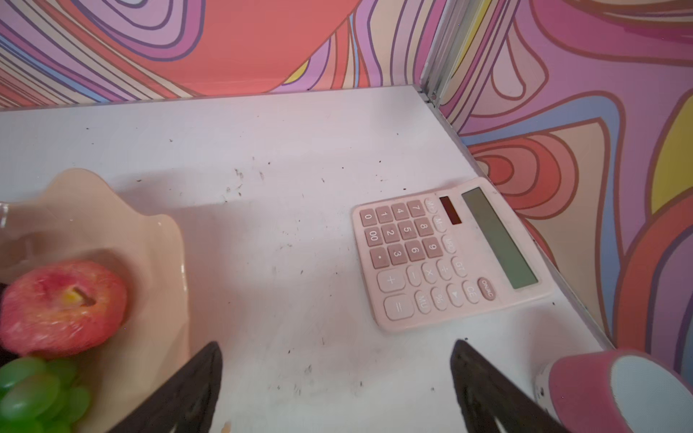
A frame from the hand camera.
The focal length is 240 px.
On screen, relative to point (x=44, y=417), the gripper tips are higher.
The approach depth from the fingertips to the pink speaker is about 1.1 inches.
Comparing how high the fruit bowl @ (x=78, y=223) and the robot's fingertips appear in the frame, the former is higher.
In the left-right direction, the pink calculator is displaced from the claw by 4.5 inches right.
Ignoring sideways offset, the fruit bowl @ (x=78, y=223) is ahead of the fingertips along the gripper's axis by 4.6 inches.
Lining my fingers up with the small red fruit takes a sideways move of 6.9 inches left.
